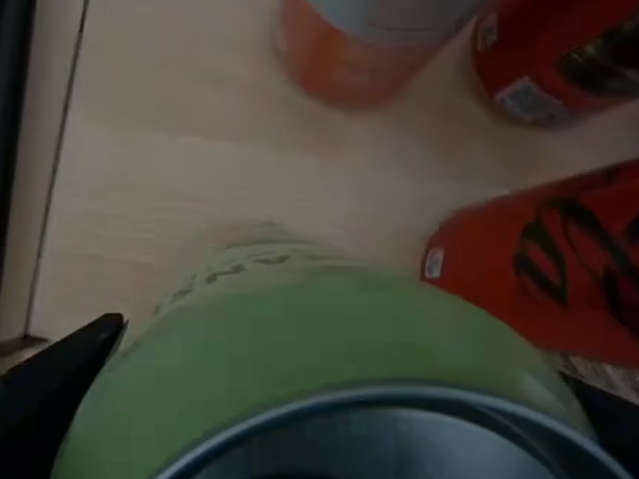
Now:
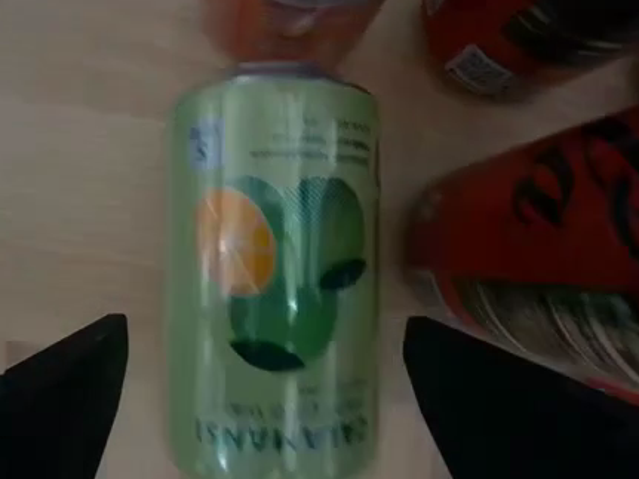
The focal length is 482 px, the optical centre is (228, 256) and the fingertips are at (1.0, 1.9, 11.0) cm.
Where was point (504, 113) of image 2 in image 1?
[548, 139]
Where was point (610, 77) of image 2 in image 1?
out of view
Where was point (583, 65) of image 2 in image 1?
[623, 96]
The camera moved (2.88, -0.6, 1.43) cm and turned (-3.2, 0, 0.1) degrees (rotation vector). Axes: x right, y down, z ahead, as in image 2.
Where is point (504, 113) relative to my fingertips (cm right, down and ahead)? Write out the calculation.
In image 1: (548, 139)
Lens distortion: small
With the camera's turn undone = (548, 139) rotated by (3.2, 0, -0.1) degrees = (553, 110)
Parallax in x = 553 - 504 = 49 px
Pixels from centre = 553 - 228 = 325 px
Depth = (focal length · move right - pixels from centre · move ahead) / parallax = (482 · 2.88 - 325 · 1.43) / 49 = (1388.16 - 464.75) / 49 = 923.41 / 49 = 18.8 cm
Right of the camera ≈ 10.9 cm
Down from the camera ≈ -5.7 cm
From the fingertips = (right, down, depth) - fingertips = (10.9, -5.7, 18.8) - (1.0, 1.9, 11.0) = (9.9, -7.6, 7.8) cm
If I closed now, would that point be between the fingertips? no
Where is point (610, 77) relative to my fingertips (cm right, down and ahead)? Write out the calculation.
In image 1: out of view, so can't triangulate
Estimated depth ≈ 18.8 cm
Right of the camera ≈ 15.1 cm
Down from the camera ≈ -7.1 cm
From the fingertips = (right, down, depth) - fingertips = (15.1, -7.1, 18.8) - (1.0, 1.9, 11.0) = (14.1, -9.0, 7.8) cm
If I closed now, would that point be between the fingertips? no
